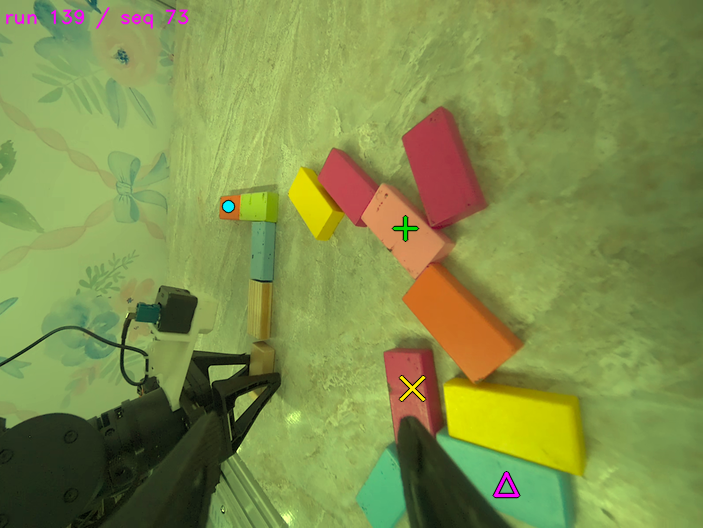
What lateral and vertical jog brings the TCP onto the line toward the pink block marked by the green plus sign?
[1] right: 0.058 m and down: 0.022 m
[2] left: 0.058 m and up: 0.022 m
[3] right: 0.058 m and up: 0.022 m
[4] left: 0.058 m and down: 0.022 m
[3] right: 0.058 m and up: 0.022 m
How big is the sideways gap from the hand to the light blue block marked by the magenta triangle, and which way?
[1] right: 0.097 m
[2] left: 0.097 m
[1] right: 0.097 m
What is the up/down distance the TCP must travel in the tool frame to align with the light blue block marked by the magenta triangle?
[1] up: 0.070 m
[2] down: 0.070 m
[2] down: 0.070 m
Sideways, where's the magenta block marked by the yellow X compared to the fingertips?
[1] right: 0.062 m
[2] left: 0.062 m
[1] right: 0.062 m
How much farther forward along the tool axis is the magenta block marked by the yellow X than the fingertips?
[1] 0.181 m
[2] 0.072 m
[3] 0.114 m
[2] 0.072 m
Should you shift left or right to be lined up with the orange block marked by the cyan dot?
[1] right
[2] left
[2] left
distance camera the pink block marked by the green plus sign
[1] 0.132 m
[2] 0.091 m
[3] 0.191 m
[3] 0.191 m
